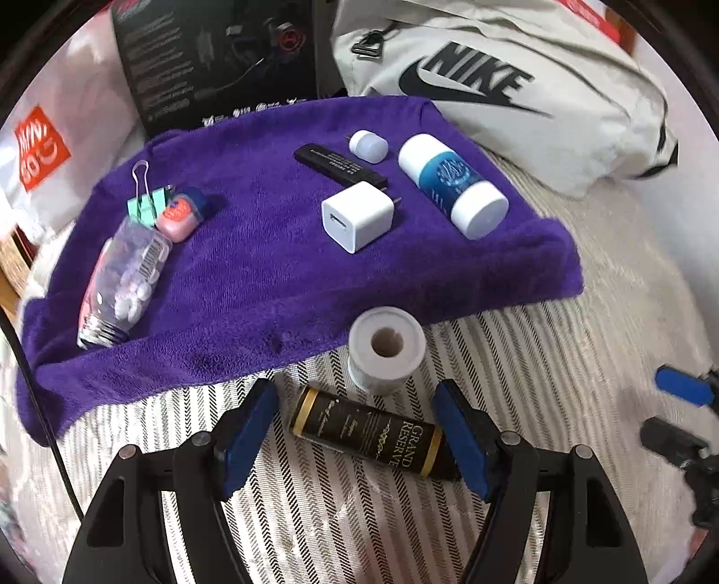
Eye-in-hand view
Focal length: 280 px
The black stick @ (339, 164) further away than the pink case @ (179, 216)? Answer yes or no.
yes
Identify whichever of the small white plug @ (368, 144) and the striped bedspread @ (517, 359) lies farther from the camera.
the small white plug
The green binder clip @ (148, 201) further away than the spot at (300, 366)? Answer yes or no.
yes
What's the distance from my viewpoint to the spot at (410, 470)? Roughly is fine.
~0.10 meters
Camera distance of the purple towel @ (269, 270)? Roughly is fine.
~0.14 meters
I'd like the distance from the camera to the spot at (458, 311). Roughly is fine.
~0.13 meters
